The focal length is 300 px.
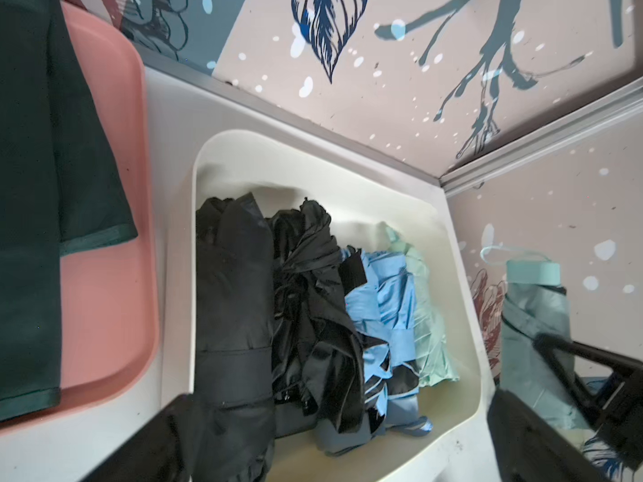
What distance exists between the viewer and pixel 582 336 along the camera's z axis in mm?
527

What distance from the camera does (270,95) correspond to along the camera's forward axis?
400 millimetres

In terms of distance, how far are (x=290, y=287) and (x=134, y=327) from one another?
0.109 metres

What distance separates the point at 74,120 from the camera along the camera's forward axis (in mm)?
221

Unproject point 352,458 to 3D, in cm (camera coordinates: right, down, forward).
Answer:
(2.8, 17.7, 26.6)

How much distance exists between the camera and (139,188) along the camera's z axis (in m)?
0.242

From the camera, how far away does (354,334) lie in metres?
0.224

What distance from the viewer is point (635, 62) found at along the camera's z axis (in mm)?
461

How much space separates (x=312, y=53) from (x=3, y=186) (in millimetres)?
309

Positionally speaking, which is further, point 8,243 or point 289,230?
point 289,230

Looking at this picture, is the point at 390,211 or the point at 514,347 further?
the point at 390,211

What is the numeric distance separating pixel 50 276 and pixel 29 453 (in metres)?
0.088

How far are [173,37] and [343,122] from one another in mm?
248

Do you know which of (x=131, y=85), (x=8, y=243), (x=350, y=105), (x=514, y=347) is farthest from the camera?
(x=350, y=105)

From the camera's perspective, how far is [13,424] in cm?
16.9

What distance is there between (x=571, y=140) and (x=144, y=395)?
0.747 meters

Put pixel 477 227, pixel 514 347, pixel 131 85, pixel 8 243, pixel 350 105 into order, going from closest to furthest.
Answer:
pixel 8 243, pixel 131 85, pixel 514 347, pixel 350 105, pixel 477 227

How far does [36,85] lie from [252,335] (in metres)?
0.207

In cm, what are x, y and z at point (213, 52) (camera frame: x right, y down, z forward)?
(-11.7, -19.4, 33.9)

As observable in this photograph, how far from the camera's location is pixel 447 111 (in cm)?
52.4

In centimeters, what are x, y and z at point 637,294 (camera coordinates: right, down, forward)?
(53.7, 8.6, 47.2)

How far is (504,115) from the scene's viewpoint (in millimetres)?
568
